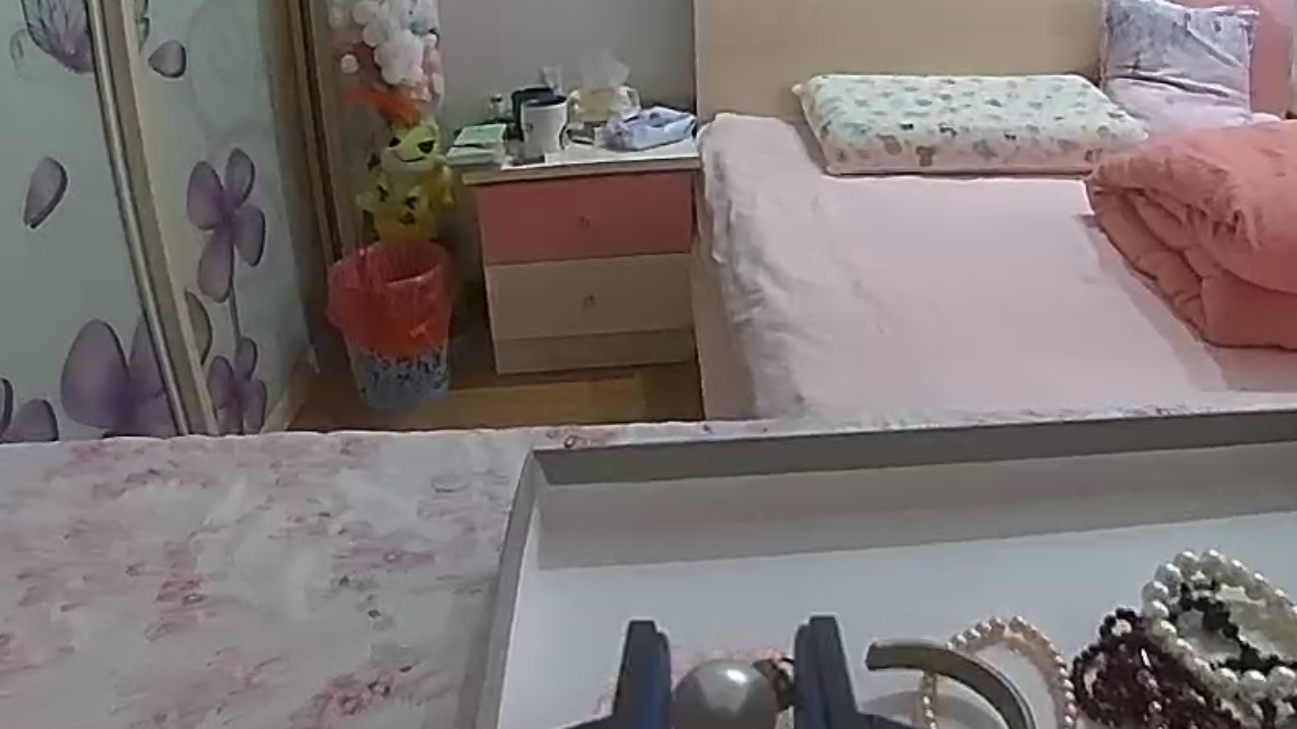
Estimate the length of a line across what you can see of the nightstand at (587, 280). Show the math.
Real size ~ 46.1 cm
Opposite edges: (579, 144), (593, 366)
Size in pixels = sqrt((593 - 579)**2 + (366 - 144)**2) = 222 px
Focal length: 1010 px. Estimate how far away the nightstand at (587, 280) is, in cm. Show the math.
Depth = focal length * real size / size in pixels = 1010 * 46.1 / 222 = 209.7 cm
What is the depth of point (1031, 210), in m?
1.642
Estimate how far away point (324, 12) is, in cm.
199.2
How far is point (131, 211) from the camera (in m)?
1.329
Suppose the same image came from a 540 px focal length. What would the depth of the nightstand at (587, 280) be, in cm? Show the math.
Depth = focal length * real size / size in pixels = 540 * 46.1 / 222 = 112.1 cm
